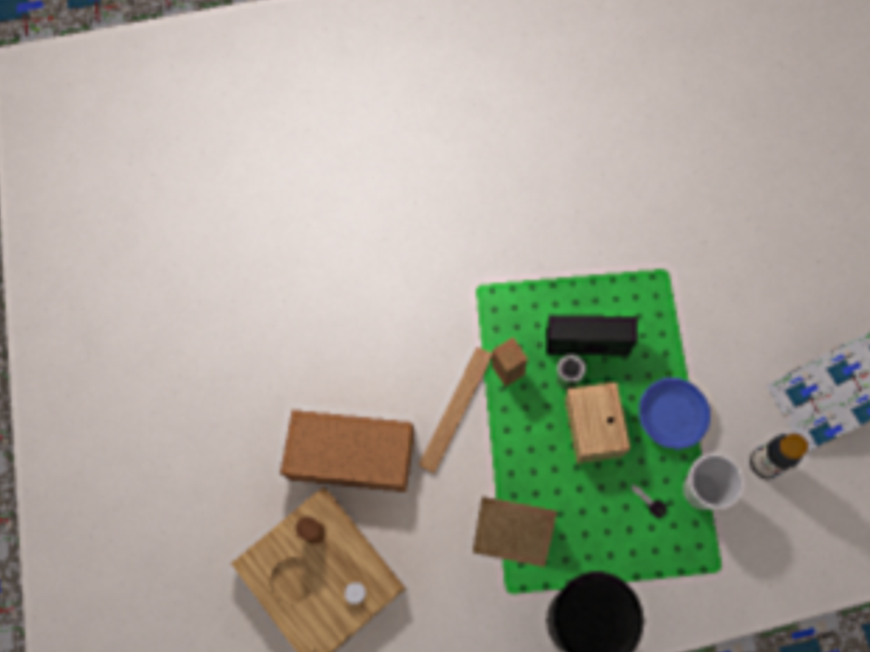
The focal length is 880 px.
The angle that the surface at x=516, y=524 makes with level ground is 49 deg.
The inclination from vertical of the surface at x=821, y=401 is 64 deg.
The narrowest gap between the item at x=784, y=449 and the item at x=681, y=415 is 6.7 cm.
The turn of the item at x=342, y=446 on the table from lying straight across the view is 7 deg.
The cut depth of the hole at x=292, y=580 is 1.2 cm.
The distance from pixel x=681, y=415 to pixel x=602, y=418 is 12.5 cm.
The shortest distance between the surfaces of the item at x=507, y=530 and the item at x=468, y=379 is 7.3 cm.
